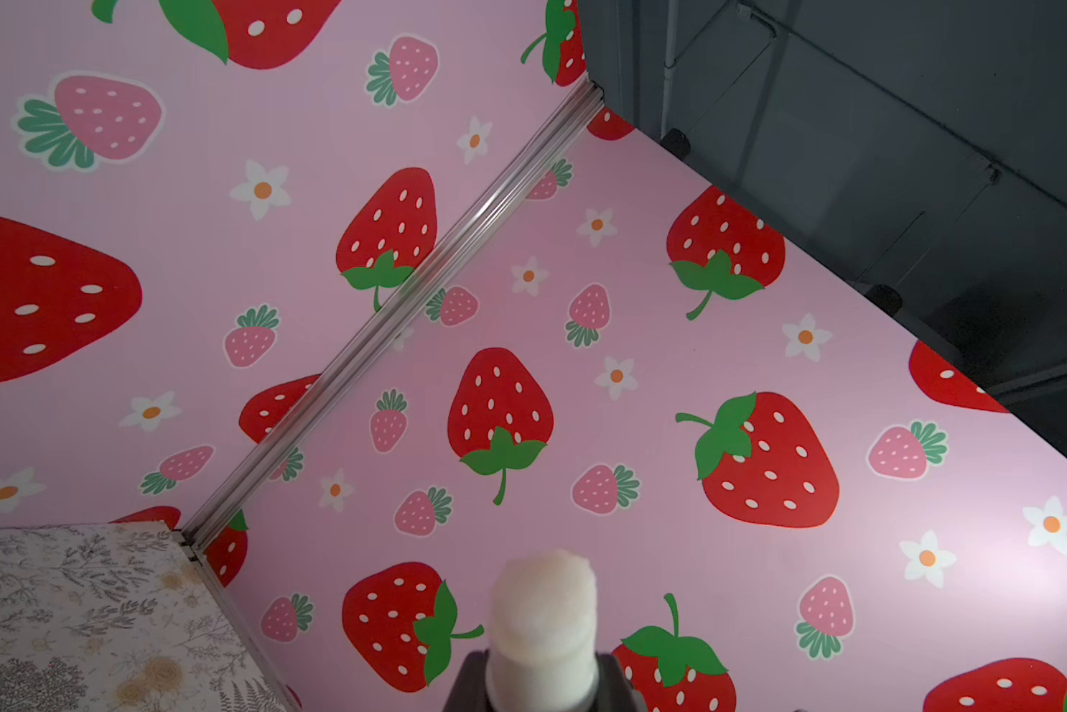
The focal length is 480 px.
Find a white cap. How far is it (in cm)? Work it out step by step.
Pixel: (553, 572)
Edges: (490, 642), (594, 642)
Size in the image = 594 - 490 = 104 px
True size ~ 1.5 cm
Distance = focal length * true size / size in the image = 480 * 1.5 / 104 = 6.9 cm
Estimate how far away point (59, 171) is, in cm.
39.3
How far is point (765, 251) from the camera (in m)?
0.686
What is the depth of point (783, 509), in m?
0.623
